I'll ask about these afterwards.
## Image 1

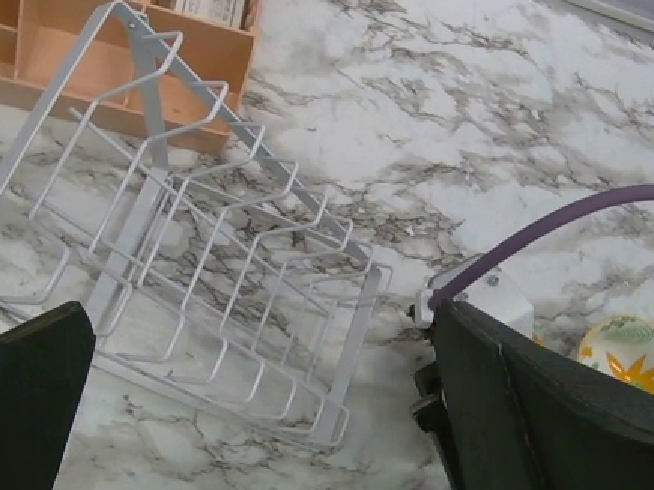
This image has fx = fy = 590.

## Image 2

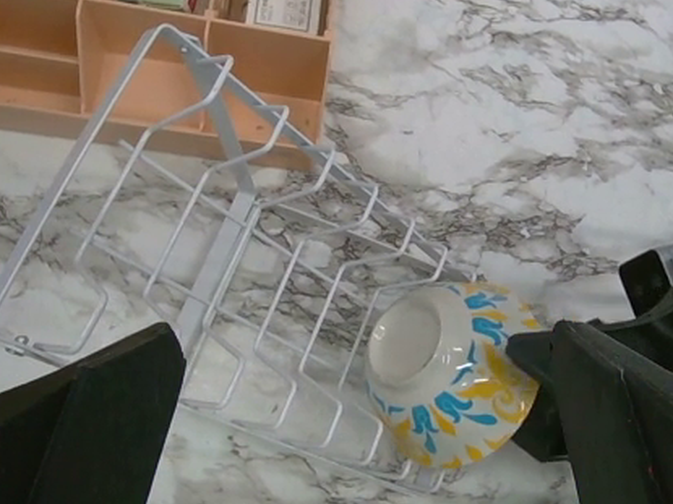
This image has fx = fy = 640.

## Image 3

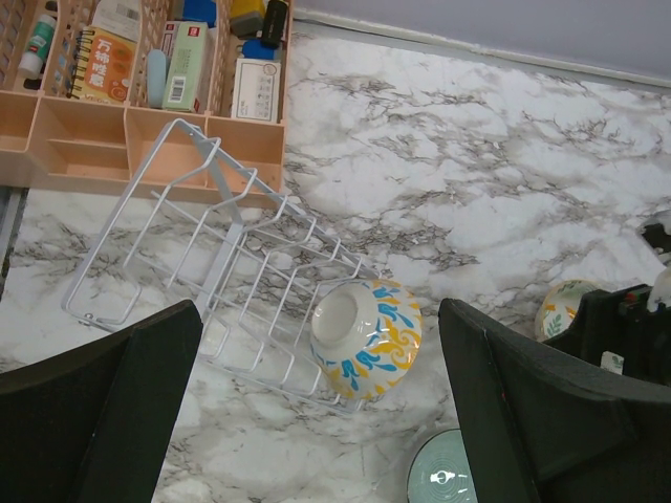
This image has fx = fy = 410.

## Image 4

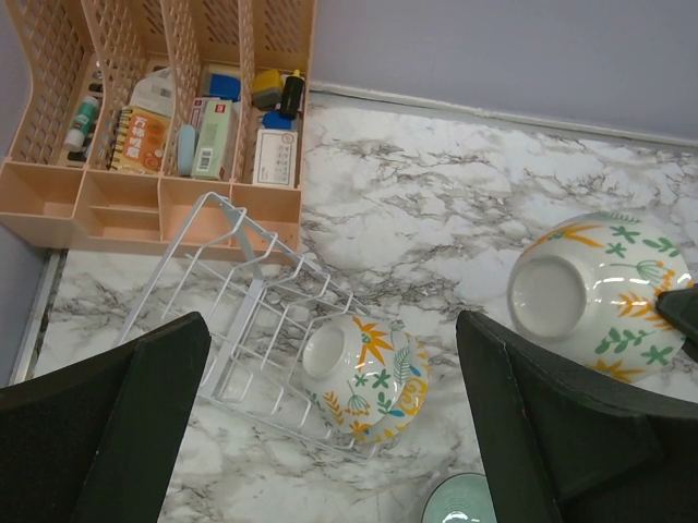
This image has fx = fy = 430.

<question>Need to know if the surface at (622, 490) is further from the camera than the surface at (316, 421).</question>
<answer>No.</answer>
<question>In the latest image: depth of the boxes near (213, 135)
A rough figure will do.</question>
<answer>Around 53 centimetres.</answer>
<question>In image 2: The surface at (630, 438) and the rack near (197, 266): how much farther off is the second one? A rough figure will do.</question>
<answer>Around 38 centimetres.</answer>
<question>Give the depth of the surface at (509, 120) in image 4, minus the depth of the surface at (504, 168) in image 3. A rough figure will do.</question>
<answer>14 centimetres.</answer>
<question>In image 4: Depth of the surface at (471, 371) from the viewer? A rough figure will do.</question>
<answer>Around 13 centimetres.</answer>
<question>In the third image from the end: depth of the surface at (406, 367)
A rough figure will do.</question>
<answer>Around 35 centimetres.</answer>
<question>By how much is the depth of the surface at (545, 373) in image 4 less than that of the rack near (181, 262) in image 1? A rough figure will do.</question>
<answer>37 centimetres.</answer>
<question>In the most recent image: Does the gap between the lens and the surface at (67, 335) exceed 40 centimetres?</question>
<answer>Yes.</answer>
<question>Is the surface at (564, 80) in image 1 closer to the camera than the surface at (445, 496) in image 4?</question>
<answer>No.</answer>
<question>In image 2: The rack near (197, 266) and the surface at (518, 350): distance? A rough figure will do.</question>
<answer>Around 26 centimetres.</answer>
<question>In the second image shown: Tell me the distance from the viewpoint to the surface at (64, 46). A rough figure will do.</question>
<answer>Around 47 centimetres.</answer>
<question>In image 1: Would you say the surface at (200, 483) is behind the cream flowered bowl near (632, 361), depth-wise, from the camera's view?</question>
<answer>No.</answer>
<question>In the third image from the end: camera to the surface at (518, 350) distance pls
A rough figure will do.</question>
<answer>Around 30 centimetres.</answer>
